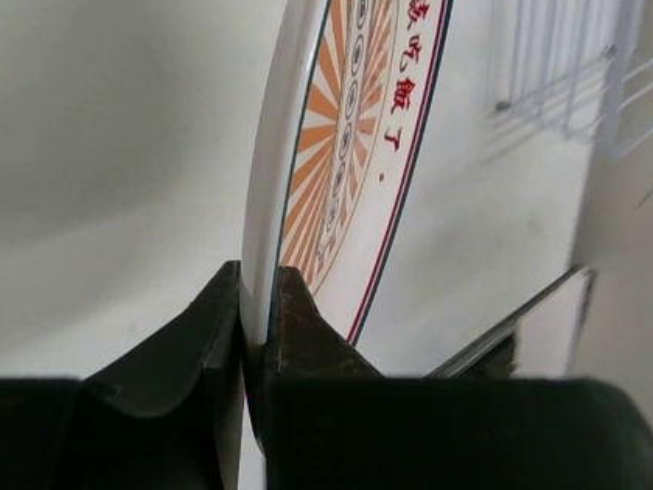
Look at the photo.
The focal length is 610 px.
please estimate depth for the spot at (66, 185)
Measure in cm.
29.0 cm or so.
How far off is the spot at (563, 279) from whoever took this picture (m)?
0.863 m or so.
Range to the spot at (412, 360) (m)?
The camera is 0.614 m from the spot at (412, 360).
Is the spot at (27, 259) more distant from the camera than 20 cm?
yes
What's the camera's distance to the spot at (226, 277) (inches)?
Depth: 5.1 in.
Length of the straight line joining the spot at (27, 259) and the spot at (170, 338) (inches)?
Close to 8.9 in.
